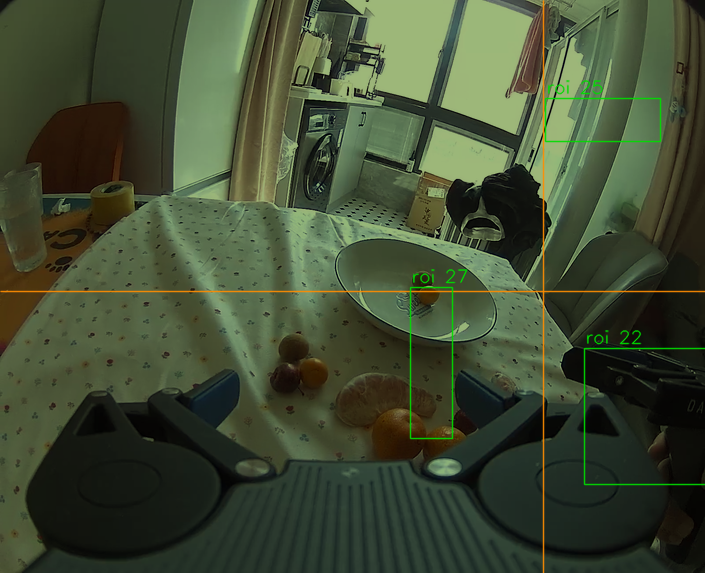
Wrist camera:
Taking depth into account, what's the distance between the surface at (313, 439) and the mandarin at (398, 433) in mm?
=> ~68 millimeters
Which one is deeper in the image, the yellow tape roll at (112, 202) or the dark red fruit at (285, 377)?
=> the yellow tape roll
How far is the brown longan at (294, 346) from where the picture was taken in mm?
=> ~288 millimeters
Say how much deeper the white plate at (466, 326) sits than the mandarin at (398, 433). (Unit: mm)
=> ~160 millimeters
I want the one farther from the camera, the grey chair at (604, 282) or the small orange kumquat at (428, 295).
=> the grey chair
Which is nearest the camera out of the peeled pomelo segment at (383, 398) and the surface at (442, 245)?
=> the peeled pomelo segment at (383, 398)
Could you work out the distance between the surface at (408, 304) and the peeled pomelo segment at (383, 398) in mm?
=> ~164 millimeters
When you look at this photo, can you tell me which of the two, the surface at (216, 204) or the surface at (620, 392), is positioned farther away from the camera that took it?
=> the surface at (216, 204)
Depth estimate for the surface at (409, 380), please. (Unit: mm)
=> ~291 millimeters
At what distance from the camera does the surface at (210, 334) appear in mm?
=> ~291 millimeters
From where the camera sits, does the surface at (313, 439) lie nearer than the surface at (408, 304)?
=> yes
